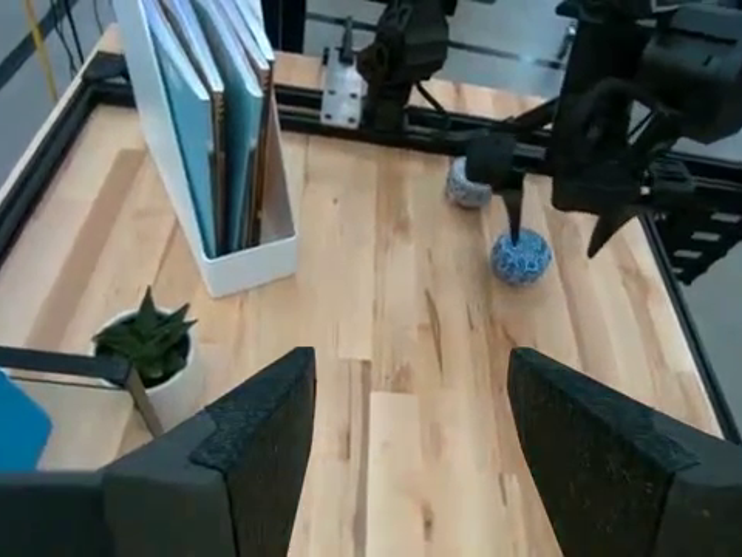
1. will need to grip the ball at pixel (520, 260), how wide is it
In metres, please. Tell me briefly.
0.060 meters wide.
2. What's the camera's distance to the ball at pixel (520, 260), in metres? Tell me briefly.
Approximately 0.541 meters.
